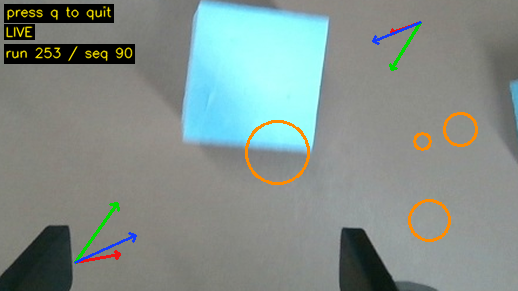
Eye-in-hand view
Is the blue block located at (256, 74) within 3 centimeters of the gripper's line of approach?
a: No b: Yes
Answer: a
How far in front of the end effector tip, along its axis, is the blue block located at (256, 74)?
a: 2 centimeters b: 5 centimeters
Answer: b
